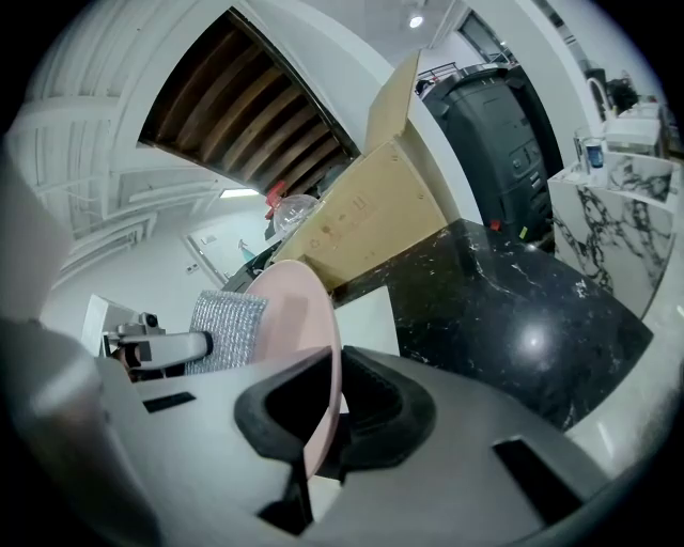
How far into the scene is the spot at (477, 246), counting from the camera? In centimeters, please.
28.9 centimeters

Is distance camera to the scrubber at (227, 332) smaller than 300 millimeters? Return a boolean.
True

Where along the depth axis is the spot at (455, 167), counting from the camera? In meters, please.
0.516 meters

